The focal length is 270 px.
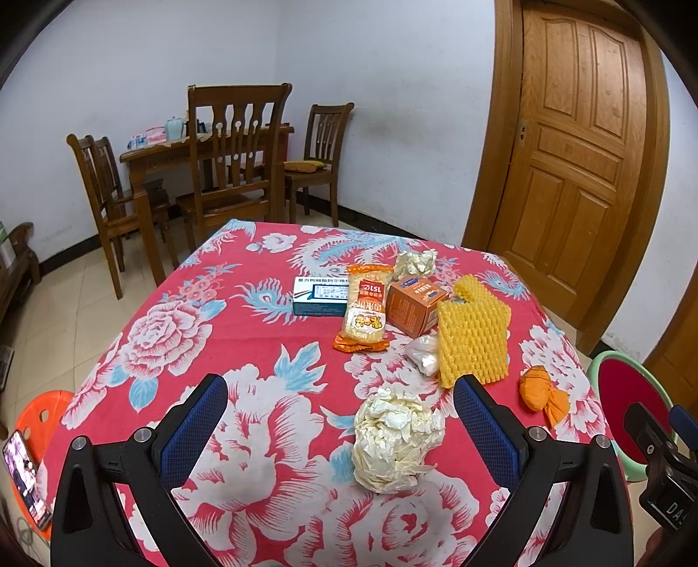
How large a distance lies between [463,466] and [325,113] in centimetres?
206.6

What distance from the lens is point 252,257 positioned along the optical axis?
1.265 feet

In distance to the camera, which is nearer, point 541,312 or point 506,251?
point 541,312

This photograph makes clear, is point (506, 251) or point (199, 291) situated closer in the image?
point (199, 291)

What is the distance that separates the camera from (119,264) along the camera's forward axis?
1.32 m

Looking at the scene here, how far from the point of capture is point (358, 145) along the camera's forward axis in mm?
1639

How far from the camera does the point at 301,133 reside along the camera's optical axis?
1935mm

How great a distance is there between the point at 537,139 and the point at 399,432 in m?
1.68

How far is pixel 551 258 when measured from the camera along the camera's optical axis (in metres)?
1.21

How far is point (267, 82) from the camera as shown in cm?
191.8

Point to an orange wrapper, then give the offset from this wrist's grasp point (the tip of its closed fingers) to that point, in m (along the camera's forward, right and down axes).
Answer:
(543, 393), offset (0.056, 0.186, 0.053)

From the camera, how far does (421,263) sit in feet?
1.04

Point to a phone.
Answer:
[26,480]

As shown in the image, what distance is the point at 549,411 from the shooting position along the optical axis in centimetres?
18.4

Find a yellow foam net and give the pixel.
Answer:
[473, 334]

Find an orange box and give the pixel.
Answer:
(415, 308)

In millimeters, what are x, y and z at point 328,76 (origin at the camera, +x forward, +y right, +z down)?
(1534, -112, -1690)

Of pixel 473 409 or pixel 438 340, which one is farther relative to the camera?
pixel 438 340

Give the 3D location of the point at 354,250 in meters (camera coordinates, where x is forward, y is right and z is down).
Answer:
(0.428, 0.018, -0.077)

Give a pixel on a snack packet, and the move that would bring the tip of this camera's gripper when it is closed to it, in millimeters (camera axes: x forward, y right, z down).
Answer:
(364, 312), offset (124, 21, -22)

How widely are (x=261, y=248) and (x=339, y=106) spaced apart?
166.7 cm

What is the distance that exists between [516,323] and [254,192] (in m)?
1.13

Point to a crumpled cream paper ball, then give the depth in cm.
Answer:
(396, 441), 14.2 cm
